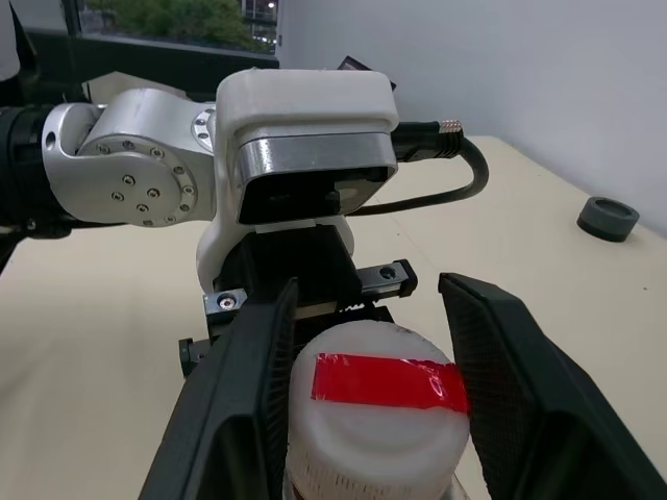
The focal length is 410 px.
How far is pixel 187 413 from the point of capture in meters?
0.06

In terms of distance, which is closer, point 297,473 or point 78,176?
point 297,473

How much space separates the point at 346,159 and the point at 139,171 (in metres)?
0.12

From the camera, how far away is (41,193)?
0.639 ft

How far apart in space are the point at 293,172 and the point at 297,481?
0.07 m

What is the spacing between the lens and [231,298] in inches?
5.46

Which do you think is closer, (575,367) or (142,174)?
(575,367)

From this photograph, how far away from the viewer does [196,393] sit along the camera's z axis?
0.204ft

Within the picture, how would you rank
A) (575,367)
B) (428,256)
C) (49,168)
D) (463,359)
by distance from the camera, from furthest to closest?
1. (428,256)
2. (49,168)
3. (463,359)
4. (575,367)

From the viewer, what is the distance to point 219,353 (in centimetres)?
6.8

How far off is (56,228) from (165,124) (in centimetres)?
8.7

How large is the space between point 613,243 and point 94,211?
606 mm

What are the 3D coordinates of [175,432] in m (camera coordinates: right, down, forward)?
(-0.022, 0.026, 0.059)

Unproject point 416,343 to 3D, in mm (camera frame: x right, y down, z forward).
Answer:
(19, 20, 90)

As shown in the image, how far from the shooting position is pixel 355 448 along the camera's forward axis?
77 mm

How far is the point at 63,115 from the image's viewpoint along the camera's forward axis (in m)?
0.19

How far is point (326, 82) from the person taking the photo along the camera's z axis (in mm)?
105

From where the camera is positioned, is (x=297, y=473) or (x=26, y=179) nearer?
(x=297, y=473)

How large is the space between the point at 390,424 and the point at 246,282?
0.264 ft

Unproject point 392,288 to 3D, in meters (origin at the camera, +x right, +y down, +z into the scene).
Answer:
(0.023, 0.014, 0.149)

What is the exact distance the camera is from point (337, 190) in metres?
0.12

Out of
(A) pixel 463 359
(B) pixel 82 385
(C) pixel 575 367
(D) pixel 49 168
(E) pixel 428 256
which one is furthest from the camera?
(E) pixel 428 256
